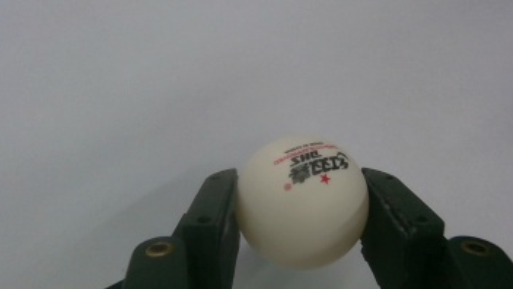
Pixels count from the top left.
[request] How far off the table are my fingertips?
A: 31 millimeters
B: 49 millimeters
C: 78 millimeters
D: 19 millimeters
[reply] A
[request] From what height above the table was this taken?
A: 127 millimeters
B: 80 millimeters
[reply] A
